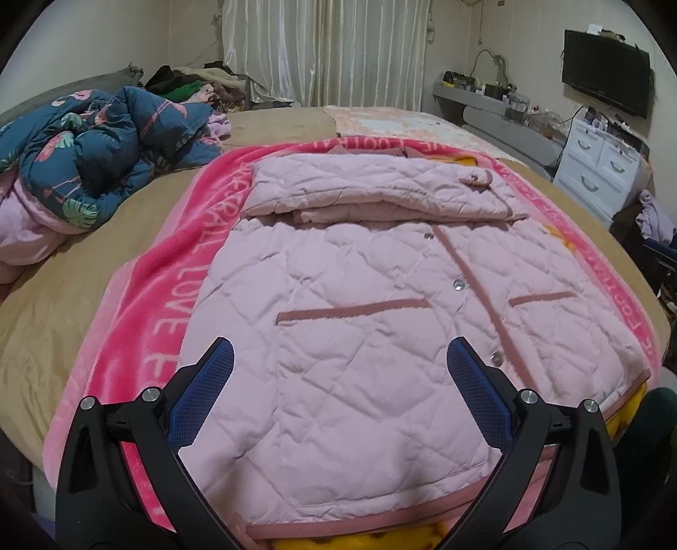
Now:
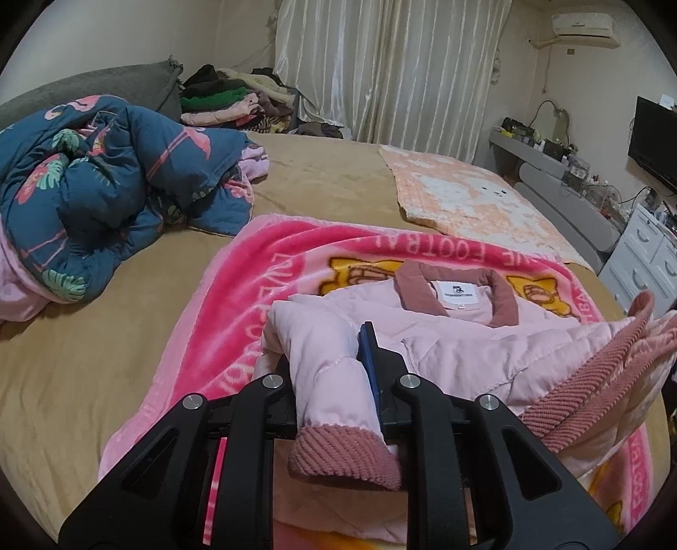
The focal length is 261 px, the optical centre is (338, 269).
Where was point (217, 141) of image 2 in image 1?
[190, 108]
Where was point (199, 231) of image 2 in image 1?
[182, 170]
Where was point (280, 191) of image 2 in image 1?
[241, 141]
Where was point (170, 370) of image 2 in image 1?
[170, 228]
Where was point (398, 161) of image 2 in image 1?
[340, 113]
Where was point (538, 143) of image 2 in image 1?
[479, 88]
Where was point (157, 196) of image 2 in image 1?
[148, 151]
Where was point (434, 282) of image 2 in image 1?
hidden
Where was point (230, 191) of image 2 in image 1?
[203, 141]
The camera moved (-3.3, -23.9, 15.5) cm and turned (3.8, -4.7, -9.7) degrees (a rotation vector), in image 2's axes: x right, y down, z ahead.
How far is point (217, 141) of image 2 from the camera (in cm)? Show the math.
Same point in image 1: (190, 108)
Lens distortion: too large to triangulate
Depth by eye ≈ 57.2 cm
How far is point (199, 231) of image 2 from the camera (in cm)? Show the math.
Same point in image 1: (182, 170)
Lens distortion: too large to triangulate
Depth by eye ≈ 55.8 cm
